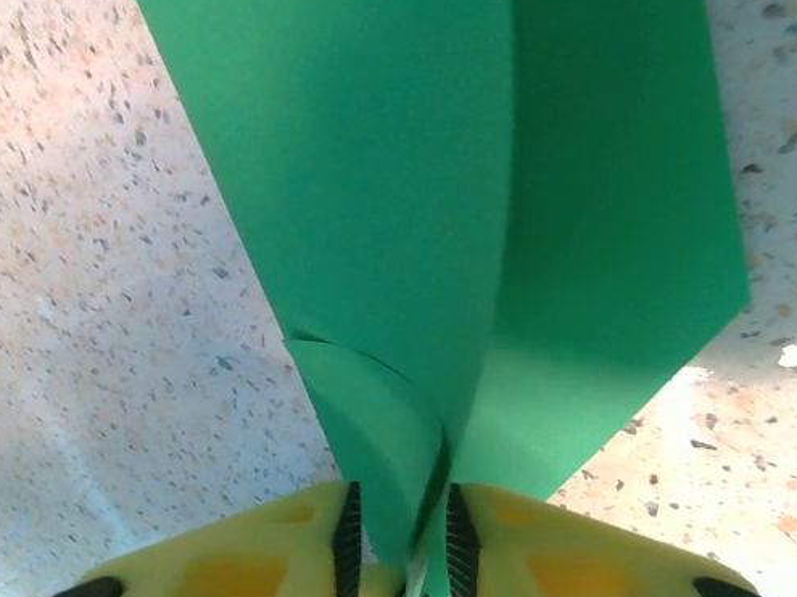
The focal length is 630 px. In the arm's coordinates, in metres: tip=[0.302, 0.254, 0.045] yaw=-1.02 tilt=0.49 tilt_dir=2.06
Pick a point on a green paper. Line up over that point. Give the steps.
Green paper: pixel (448, 92)
Going straight down, the gripper lands at: (484, 399)
Error right in the image ~ -0.008 m
Error up in the image ~ 0.055 m
Image right, in the arm's axes = (cos(yaw), sin(yaw)) = (cos(-1.02), sin(-1.02)) = (0.523, -0.852)
Image up, in the arm's axes = (-sin(yaw), cos(yaw)) = (0.852, 0.523)
Move = error right * image right + error up * image up = -0.008 * (0.523, -0.852) + 0.055 * (0.852, 0.523) = (0.043, 0.036) m
New position = tip + move = (0.302, 0.254) + (0.043, 0.036) = (0.345, 0.290) m
Length of the move = sqrt(0.043**2 + 0.036**2) = 0.056 m
Lined up already (within 0.02 m)? 0.056 >= 0.02, so no
